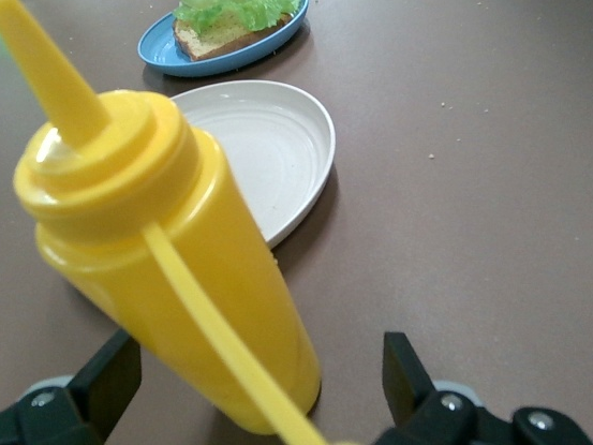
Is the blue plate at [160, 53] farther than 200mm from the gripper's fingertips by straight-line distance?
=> Yes.
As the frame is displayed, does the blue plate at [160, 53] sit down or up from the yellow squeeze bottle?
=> Up.
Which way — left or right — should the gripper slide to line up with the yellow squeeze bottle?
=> Left.
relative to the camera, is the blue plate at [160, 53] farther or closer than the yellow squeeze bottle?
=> Farther.
